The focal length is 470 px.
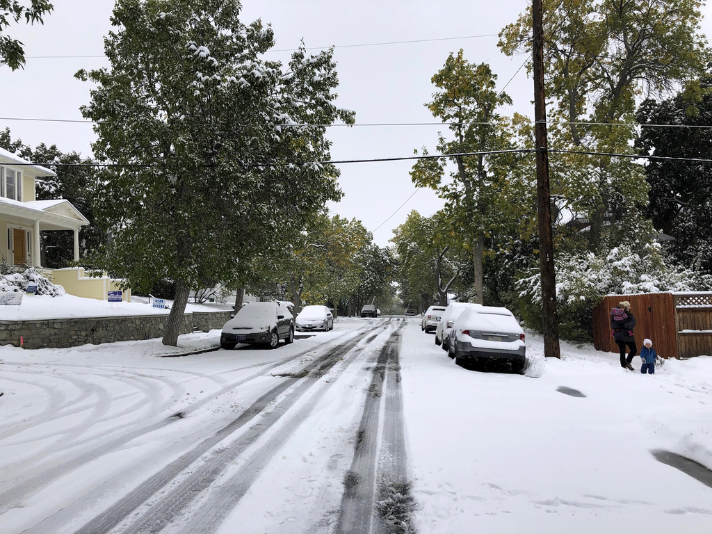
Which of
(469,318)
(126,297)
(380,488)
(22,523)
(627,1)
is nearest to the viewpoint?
(22,523)

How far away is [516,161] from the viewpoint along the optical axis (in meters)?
22.9

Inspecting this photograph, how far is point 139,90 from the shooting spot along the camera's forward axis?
13742 mm

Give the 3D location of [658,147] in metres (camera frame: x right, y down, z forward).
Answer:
(18.76, -7.40, 28.94)

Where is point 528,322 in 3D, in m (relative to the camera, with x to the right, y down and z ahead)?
(6.85, 2.19, 18.48)

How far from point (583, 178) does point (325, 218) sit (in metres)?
15.1

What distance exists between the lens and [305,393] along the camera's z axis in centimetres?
787

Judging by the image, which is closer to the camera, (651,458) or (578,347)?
(651,458)

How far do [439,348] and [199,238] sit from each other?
9166 mm

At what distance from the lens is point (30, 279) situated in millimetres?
17234

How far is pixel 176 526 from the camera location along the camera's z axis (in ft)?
10.7

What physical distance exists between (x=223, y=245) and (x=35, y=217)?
15.0m

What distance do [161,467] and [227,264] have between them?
31.4 ft

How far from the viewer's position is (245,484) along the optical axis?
399cm

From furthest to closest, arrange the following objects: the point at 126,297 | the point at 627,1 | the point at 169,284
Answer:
the point at 169,284, the point at 126,297, the point at 627,1

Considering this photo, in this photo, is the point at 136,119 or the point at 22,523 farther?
the point at 136,119

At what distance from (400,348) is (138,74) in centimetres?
1201

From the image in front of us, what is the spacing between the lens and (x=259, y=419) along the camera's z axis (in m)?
6.20

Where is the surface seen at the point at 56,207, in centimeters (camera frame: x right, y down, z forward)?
(-1598, -317, 2488)

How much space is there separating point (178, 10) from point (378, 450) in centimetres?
1367

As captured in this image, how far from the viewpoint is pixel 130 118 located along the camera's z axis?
12922 millimetres

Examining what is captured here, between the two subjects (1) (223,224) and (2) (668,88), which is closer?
(1) (223,224)

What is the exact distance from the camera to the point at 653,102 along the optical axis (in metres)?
28.9
